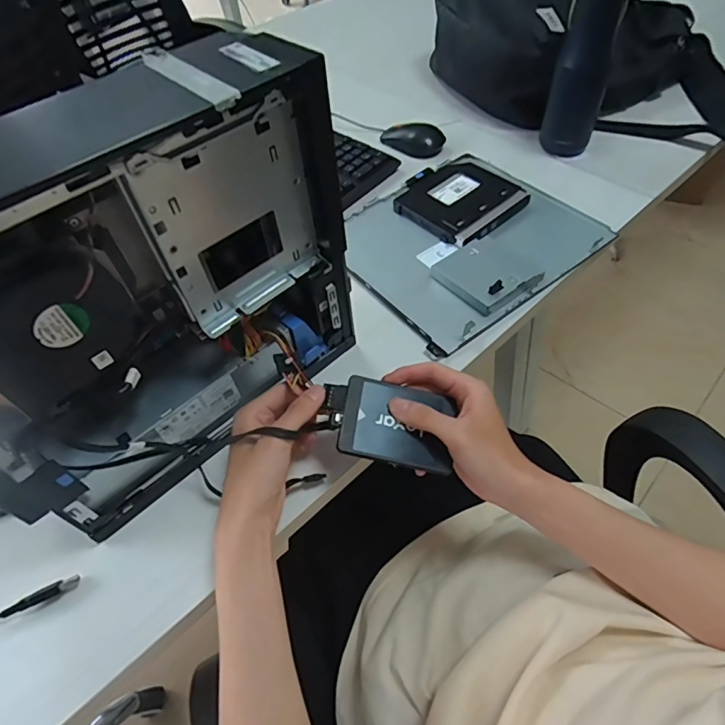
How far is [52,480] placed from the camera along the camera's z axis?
0.35 meters

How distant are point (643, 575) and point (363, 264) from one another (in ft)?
1.42

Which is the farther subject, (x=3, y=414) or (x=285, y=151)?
(x=285, y=151)

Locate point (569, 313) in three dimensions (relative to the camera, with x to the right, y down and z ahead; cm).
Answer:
(60.9, -14.4, 142.9)

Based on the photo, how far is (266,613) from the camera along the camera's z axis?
0.36 meters

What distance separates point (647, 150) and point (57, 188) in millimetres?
782

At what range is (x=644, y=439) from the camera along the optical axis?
1.859ft

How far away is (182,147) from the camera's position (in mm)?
293

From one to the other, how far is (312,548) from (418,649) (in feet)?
0.61

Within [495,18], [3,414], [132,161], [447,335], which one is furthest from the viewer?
[495,18]

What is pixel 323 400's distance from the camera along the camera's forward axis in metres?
0.41

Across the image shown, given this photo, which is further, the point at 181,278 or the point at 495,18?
the point at 495,18

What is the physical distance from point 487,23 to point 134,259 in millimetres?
735

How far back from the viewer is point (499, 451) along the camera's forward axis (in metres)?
0.39

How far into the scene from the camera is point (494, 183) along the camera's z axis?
2.217ft

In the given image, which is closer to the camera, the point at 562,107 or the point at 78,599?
the point at 78,599

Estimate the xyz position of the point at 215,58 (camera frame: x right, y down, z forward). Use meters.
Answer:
(-0.098, -0.203, 0.325)

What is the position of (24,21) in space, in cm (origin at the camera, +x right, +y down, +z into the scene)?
(-77.7, -78.5, 111.9)

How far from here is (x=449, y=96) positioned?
88.8cm

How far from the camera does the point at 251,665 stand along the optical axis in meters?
0.34

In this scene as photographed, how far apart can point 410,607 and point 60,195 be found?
0.44m

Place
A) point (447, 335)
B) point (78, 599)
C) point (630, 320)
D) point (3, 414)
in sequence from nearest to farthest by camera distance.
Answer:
point (3, 414)
point (78, 599)
point (447, 335)
point (630, 320)
